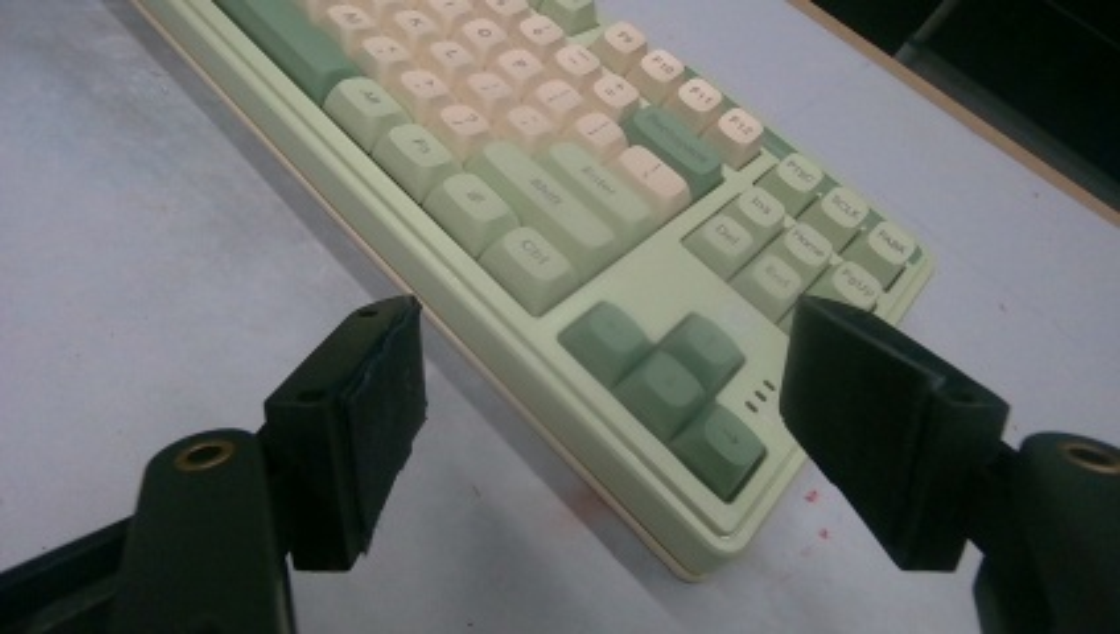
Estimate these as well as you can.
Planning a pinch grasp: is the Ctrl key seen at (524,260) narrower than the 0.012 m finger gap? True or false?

False.

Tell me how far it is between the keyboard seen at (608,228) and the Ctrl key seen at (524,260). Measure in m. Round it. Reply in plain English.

The Ctrl key seen at (524,260) lies at a distance from the keyboard seen at (608,228) of about 0.03 m.

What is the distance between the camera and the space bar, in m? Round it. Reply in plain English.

From where the picture was taken, the space bar is about 0.17 m away.

